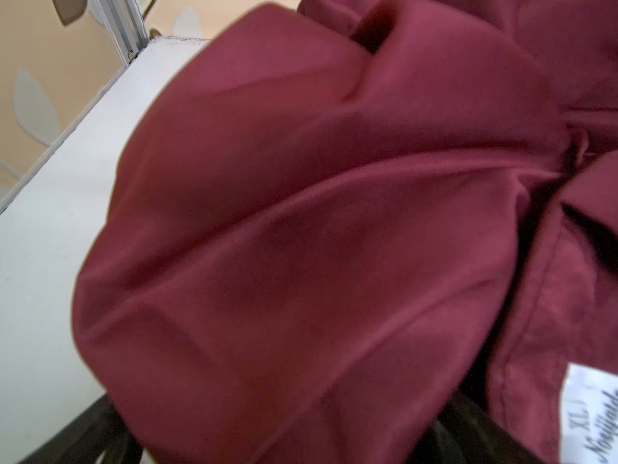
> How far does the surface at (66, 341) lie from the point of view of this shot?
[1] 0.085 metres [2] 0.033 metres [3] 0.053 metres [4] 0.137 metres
4
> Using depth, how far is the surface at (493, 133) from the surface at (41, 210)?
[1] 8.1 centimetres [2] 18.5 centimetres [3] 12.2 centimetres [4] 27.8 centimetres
4
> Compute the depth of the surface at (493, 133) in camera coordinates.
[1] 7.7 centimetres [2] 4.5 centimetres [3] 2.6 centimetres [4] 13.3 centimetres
1
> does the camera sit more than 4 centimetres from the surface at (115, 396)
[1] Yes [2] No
1
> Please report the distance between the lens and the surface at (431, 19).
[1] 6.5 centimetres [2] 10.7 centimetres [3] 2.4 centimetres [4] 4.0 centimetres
1
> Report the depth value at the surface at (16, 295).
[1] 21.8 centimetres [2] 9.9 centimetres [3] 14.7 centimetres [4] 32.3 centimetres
3
